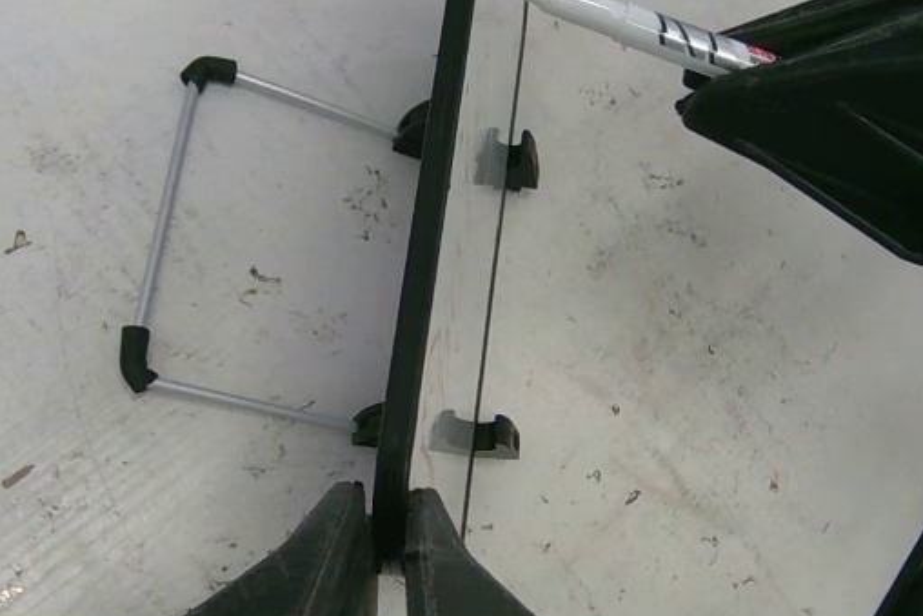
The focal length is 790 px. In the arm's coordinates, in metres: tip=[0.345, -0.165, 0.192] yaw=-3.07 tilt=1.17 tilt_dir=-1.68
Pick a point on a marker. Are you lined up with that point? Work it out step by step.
Marker: at (700, 49)
Going straight down, the gripper lands at: (227, 559)
Offset right in the image ≈ 0.084 m
Offset up in the image ≈ 0.125 m
Image right, in the arm's axes = (cos(yaw), sin(yaw)) = (cos(-3.07), sin(-3.07)) = (-0.997, -0.072)
Image up, in the arm's axes = (-sin(yaw), cos(yaw)) = (0.072, -0.997)
Move = offset right · image right + offset up · image up = 0.084 · (-0.997, -0.072) + 0.125 · (0.072, -0.997) = (-0.075, -0.131) m
Goal = tip + move = (0.345, -0.165) + (-0.075, -0.131) = (0.270, -0.296) m
Length of the move = √((-0.075)² + (-0.131)²) = 0.151 m
Lined up (within 0.02 m)? 0.151 ≥ 0.02, so no
